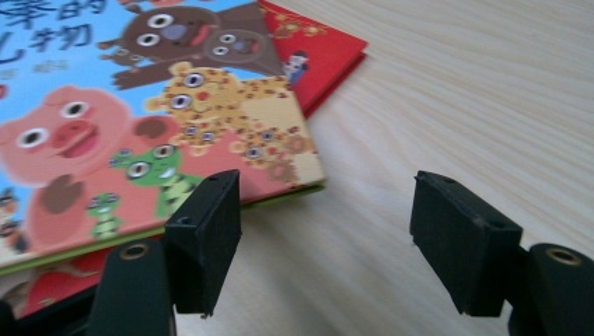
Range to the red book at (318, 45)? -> 178 mm
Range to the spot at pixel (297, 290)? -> 119 mm
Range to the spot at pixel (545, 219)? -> 129 mm
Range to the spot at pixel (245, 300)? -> 118 mm
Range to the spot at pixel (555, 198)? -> 134 mm
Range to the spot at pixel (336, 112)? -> 165 mm
